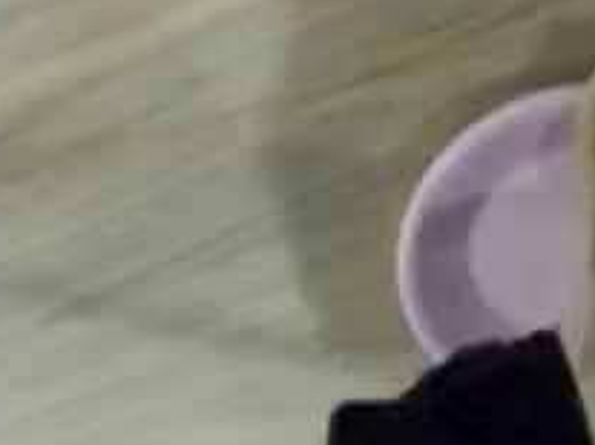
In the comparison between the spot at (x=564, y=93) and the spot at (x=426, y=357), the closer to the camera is the spot at (x=564, y=93).
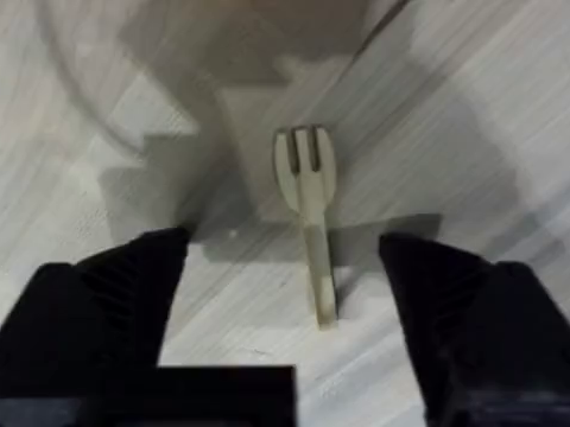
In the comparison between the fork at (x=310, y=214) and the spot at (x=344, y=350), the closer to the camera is the fork at (x=310, y=214).
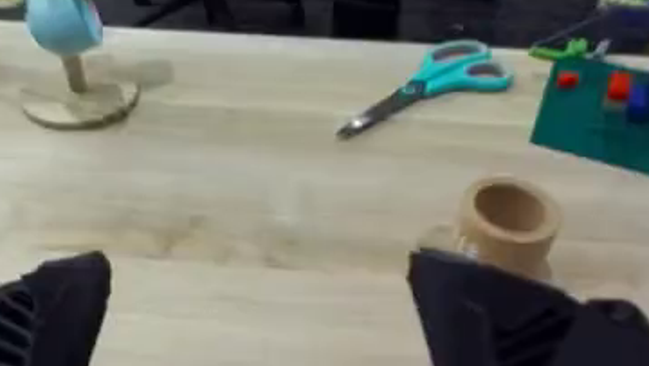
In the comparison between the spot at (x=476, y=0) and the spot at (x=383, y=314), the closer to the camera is the spot at (x=383, y=314).
